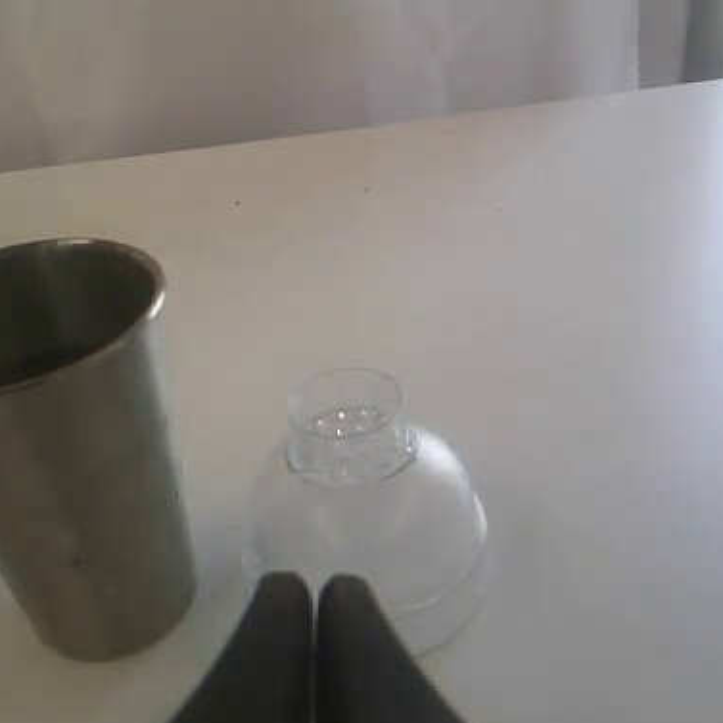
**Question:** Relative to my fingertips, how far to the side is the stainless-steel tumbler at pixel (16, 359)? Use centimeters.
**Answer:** About 9.5 cm left.

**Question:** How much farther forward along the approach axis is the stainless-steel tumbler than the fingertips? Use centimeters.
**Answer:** 20.6 cm from the fingertips.

